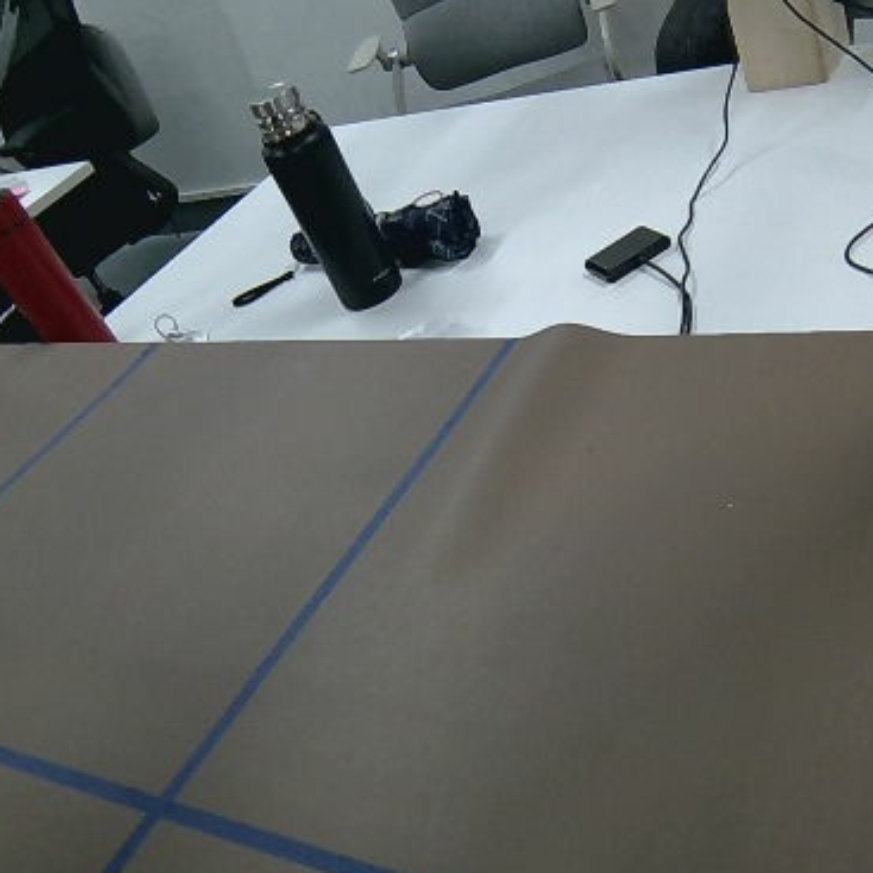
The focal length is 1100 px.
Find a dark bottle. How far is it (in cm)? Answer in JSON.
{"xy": [305, 160], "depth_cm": 105.5}
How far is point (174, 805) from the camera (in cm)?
56.1
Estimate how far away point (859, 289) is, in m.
0.888
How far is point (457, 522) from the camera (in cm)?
65.6
